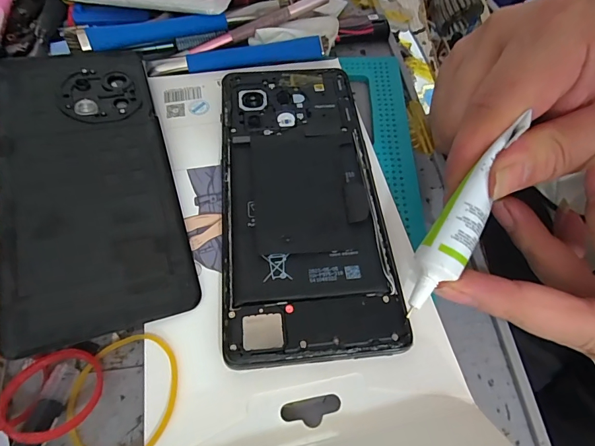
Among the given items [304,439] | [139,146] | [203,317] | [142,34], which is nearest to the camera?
[304,439]

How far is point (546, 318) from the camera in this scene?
13.8 cm

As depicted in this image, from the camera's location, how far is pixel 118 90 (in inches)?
7.96

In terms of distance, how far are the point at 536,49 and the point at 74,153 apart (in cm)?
20.5

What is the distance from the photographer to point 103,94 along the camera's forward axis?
0.200 m

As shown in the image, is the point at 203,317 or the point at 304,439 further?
the point at 203,317

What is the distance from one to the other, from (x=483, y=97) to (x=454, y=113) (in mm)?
15

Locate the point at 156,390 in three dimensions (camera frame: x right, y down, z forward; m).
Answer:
(-0.053, 0.063, 0.139)

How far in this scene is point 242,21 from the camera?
0.791 feet

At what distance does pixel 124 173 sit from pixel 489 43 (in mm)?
175

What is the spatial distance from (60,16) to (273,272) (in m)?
0.242

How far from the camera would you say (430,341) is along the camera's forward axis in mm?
151

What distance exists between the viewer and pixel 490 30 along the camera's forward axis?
15.9cm

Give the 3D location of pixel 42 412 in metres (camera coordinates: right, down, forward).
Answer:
(-0.091, 0.068, 0.133)

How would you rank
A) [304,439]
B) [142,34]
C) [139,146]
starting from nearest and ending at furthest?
[304,439], [139,146], [142,34]

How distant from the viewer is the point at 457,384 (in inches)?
5.60

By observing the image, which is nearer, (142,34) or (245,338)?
(245,338)

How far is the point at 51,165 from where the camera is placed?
0.174 meters

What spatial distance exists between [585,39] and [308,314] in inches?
5.77

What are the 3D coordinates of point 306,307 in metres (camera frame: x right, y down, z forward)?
(0.004, 0.034, 0.148)

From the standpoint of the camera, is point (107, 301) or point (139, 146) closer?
point (107, 301)

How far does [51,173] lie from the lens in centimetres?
17.2

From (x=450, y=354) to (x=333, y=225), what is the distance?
0.232ft
